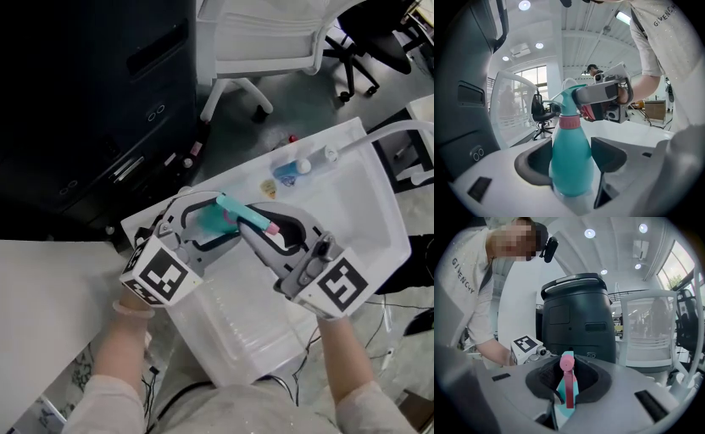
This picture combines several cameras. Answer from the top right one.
the pink collar at x=570, y=121 how wide
Answer in m. Somewhere near 0.020 m.
What's the end-to-end length of the pink collar at x=570, y=121? Answer in m. Best guess, 0.034 m.
How far into the scene is the pink collar at x=570, y=121, counting from the camera? Answer in m. I'd say 0.099 m.
